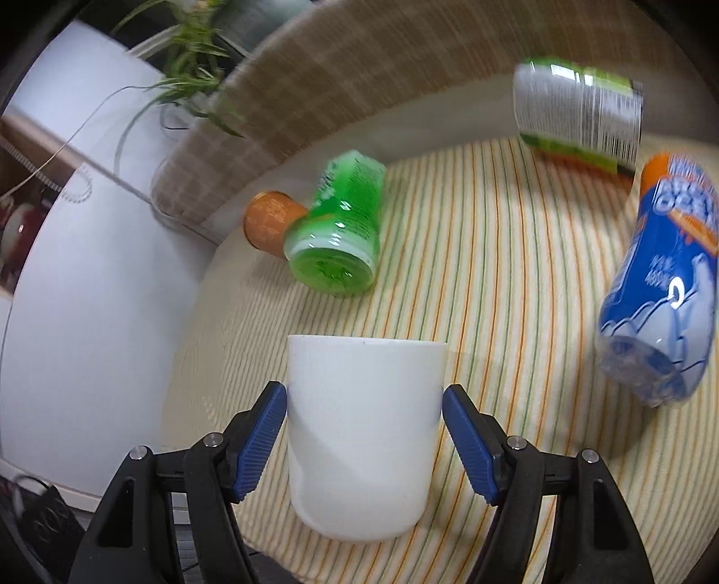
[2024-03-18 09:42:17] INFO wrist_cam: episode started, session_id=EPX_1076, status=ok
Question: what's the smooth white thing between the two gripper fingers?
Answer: a white cup

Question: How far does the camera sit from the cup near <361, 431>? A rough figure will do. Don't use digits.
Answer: nine centimetres

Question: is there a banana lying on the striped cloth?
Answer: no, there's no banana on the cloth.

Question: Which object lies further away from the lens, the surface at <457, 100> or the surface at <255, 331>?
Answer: the surface at <255, 331>

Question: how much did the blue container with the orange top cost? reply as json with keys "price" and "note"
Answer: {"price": null, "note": "can't tell the price from a photo"}

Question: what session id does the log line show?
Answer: the session id in the log is EPX_1076.

